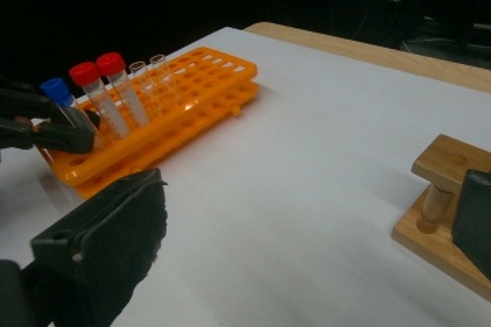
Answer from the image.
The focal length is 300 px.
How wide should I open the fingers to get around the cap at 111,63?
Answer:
roughly 1.9 centimetres
